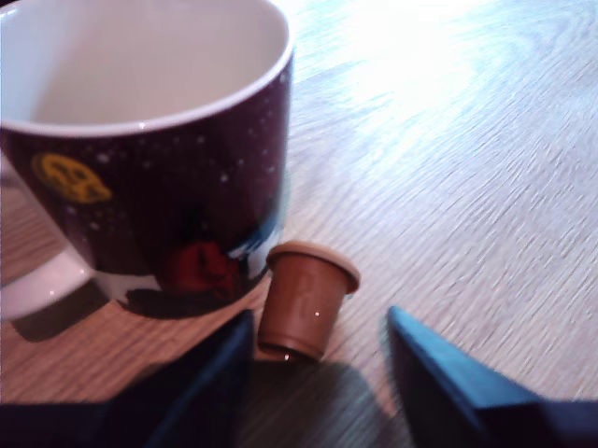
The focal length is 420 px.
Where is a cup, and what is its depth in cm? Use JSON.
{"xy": [314, 277], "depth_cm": 11.1}
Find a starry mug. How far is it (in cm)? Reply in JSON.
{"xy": [144, 128], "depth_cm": 7.8}
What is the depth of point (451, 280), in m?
0.155
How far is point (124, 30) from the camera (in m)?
0.135
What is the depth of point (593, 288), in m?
0.152
